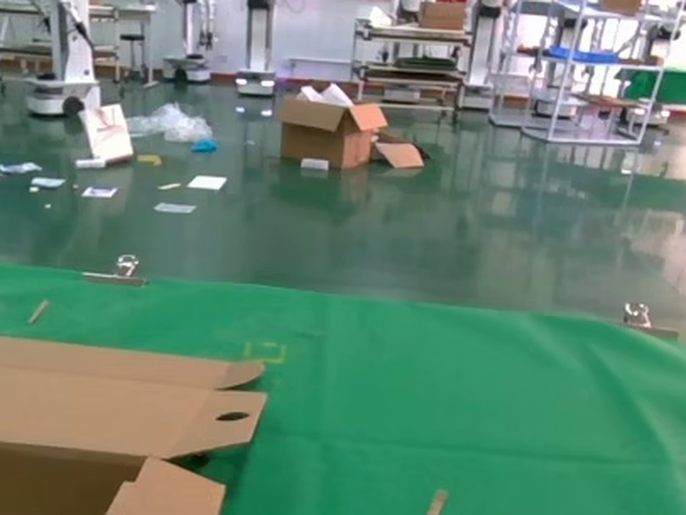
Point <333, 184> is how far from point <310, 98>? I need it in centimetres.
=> 65.4 cm.
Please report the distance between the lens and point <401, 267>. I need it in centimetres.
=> 284.5 cm.
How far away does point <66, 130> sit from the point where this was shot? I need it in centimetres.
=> 432.0 cm.
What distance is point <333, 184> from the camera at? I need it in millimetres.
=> 3812 mm.
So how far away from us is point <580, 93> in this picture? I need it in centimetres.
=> 535.9 cm.
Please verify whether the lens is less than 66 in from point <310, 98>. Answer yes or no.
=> No.
